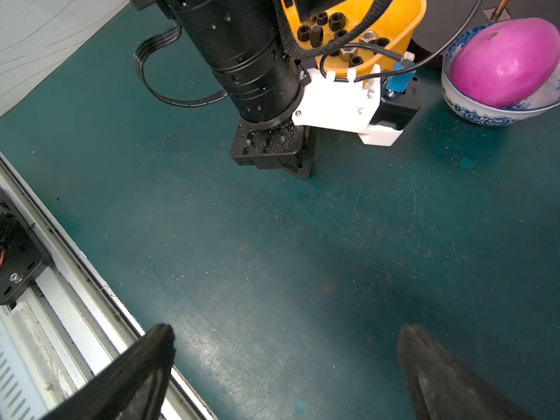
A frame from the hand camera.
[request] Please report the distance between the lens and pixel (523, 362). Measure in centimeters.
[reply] Maybe 19 cm.
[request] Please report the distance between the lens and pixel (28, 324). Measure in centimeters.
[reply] Maybe 28 cm.
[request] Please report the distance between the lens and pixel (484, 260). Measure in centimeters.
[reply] Maybe 23 cm.
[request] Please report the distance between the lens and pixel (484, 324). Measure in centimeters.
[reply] Maybe 21 cm.
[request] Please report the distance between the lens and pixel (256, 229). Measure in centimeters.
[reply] Maybe 28 cm.
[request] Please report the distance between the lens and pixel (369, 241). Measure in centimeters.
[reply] Maybe 25 cm.
